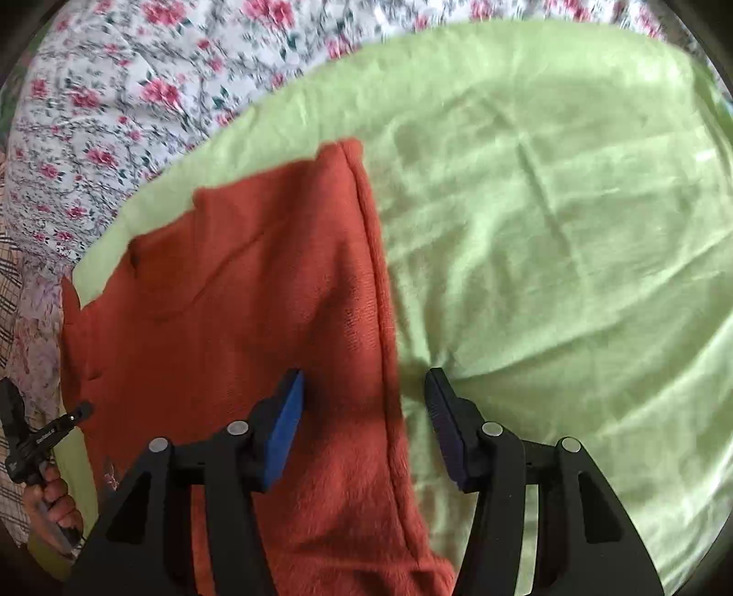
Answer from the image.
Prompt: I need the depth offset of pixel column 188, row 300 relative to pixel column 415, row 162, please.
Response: 4.6cm

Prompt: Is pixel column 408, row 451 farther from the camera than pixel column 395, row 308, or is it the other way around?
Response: pixel column 395, row 308

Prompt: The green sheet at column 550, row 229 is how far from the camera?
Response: 10.8cm

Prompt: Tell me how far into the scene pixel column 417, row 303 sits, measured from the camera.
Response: 12.7cm

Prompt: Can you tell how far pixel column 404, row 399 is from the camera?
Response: 11.5cm

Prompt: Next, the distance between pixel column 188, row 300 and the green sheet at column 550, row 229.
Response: 24.2cm

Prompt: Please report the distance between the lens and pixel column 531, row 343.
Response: 9.9cm

